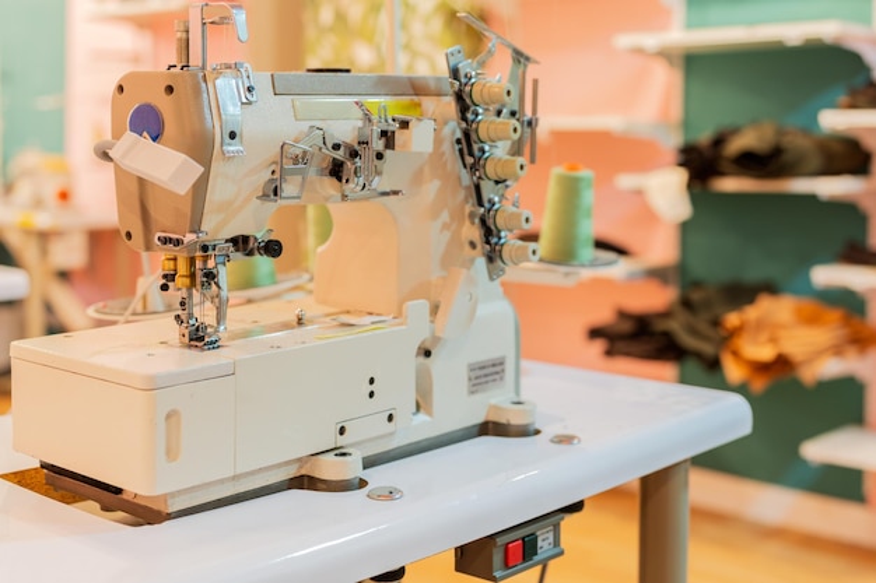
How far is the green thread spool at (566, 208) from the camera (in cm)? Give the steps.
Edges: (567, 164), (566, 264)
Real span ~ 17.5 cm
Span in the image = sqrt((567 - 566)**2 + (264 - 164)**2) = 100 px
Focal length ~ 1210 px
Distance = focal length * real span / span in the image = 1210 * 17.5 / 100 = 211.8 cm
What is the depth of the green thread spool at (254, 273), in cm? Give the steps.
Edges: (227, 276), (275, 269)
Real span ~ 7.8 cm
Span in the image = sqrt((275 - 227)**2 + (276 - 269)**2) = 49 px
Distance = focal length * real span / span in the image = 1210 * 7.8 / 49 = 192.6 cm
